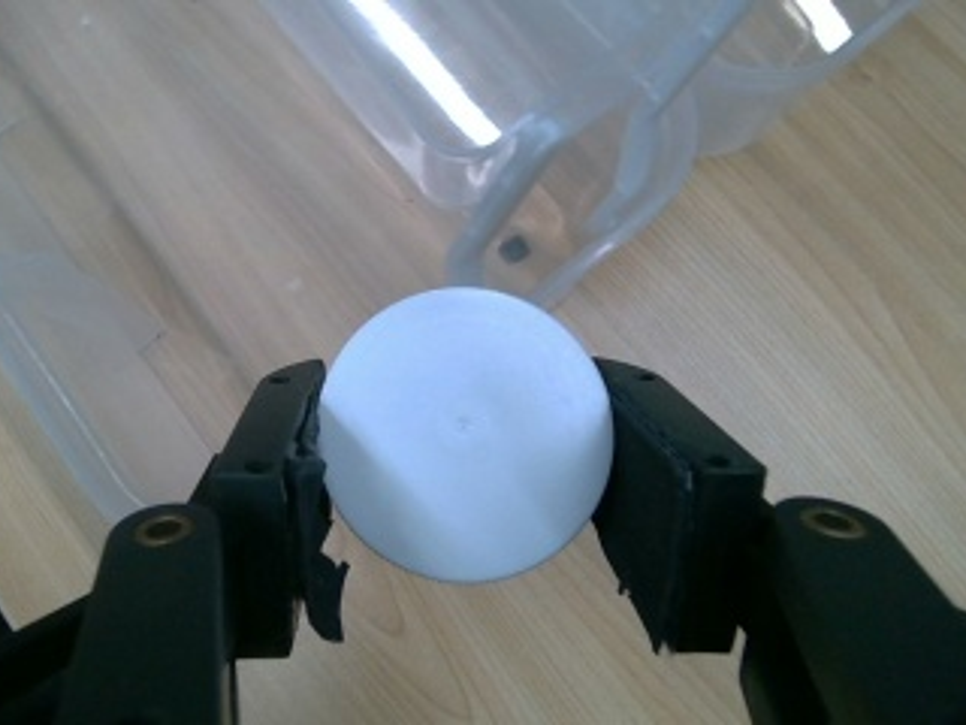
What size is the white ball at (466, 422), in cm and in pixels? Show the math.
Physical size ~ 3.6 cm
Edge pixels: (466, 288), (466, 581)
Apparent size = 581 - 288 = 293 px
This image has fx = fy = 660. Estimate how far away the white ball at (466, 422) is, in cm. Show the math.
Distance = focal length * physical size / apparent size = 660 * 3.6 / 293 = 8.1 cm
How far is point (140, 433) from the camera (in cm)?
26.4
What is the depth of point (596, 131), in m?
0.282
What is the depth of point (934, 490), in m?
0.252
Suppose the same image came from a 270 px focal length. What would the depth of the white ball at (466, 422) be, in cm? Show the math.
Distance = focal length * physical size / apparent size = 270 * 3.6 / 293 = 3.3 cm
